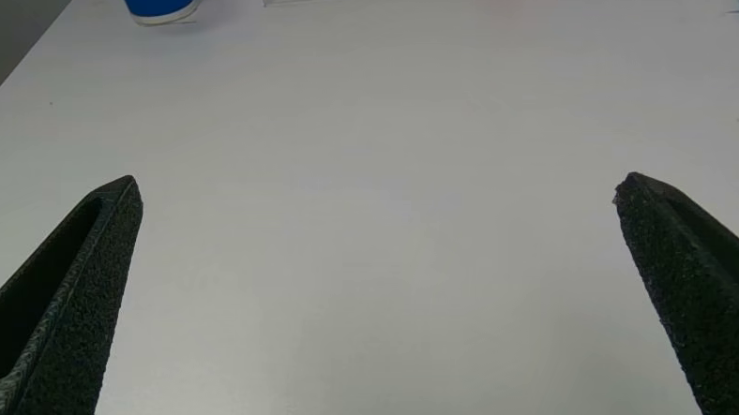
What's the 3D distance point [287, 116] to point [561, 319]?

214mm

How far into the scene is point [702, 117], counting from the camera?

355mm

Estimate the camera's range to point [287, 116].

386mm

